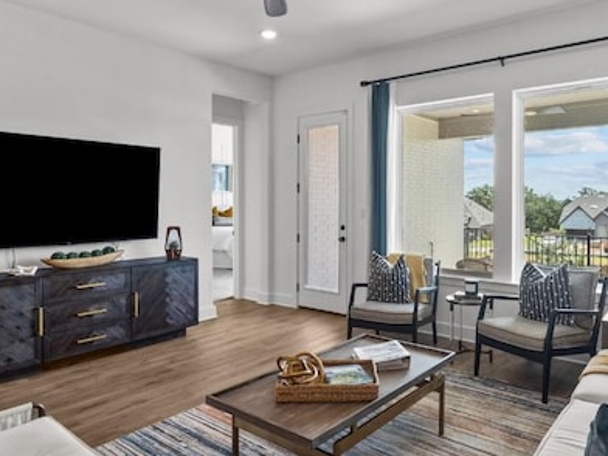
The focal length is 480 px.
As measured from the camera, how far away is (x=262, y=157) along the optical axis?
621 centimetres

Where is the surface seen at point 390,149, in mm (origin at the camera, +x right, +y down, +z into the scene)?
(900, -809, 4860)

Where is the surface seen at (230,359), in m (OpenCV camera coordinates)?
(-0.59, 1.09, 4.10)

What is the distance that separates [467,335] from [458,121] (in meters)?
2.09

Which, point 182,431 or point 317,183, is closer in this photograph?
point 182,431

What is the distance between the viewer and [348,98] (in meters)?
5.33

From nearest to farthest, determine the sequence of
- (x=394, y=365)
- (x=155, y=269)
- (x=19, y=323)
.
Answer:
(x=394, y=365) < (x=19, y=323) < (x=155, y=269)

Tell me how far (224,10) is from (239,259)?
134 inches

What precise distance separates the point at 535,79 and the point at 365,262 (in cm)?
247

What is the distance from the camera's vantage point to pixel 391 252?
16.1ft

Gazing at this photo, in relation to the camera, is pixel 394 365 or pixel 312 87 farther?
pixel 312 87

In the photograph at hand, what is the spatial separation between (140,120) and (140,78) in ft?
1.34

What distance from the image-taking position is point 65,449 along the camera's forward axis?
1.80m

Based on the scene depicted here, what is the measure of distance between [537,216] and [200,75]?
3783 millimetres

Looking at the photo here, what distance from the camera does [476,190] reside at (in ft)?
14.5

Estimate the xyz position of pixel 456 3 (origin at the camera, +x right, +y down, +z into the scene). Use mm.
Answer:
(1226, -1793, 3692)

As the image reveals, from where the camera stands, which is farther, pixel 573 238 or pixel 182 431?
pixel 573 238

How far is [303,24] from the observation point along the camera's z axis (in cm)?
428

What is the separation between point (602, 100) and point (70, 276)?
14.8ft

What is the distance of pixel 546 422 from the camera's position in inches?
105

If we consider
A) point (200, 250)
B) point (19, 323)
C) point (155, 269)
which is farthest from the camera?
point (200, 250)

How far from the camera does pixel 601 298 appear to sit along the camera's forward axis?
121 inches

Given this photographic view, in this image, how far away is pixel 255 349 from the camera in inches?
170
